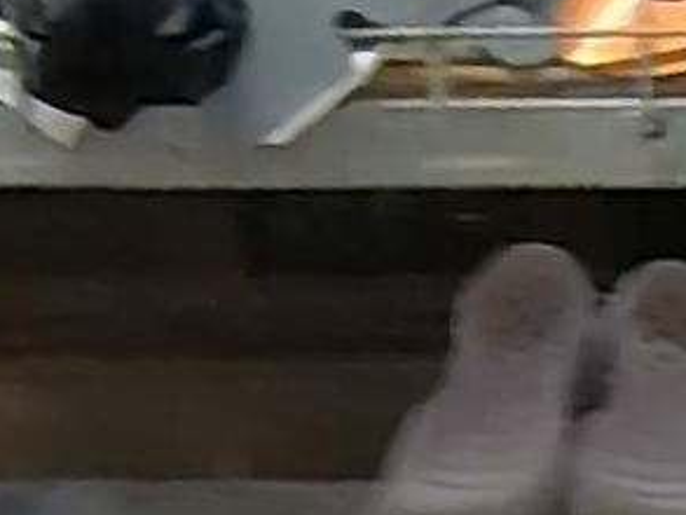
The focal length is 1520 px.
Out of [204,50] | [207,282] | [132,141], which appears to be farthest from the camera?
[207,282]

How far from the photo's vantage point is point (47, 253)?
2222 millimetres

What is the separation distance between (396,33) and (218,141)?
6.8 cm

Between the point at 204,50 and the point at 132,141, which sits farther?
the point at 132,141

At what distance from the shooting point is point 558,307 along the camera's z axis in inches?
42.98

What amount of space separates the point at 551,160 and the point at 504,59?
0.037 m

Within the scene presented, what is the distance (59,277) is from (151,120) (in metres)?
1.761

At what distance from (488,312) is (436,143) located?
0.600m

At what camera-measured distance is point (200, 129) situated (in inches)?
19.67

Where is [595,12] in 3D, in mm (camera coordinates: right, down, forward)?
(82, -79, 490)

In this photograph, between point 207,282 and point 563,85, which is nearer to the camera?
point 563,85

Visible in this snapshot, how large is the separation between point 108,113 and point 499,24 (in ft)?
0.417

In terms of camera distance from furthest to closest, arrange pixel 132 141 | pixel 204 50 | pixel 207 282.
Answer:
1. pixel 207 282
2. pixel 132 141
3. pixel 204 50

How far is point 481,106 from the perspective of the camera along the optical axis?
501 mm

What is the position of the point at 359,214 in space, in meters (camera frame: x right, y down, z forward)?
(0.022, -0.055, 1.954)

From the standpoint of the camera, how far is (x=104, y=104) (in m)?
0.483

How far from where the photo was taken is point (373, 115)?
496 mm

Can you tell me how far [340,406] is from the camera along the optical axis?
1.924 m

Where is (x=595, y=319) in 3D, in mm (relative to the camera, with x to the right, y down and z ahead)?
(182, 45, 1083)

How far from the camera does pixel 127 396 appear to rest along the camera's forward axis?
2.018 meters

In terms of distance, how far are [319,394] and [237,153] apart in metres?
1.452

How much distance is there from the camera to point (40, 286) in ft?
7.332
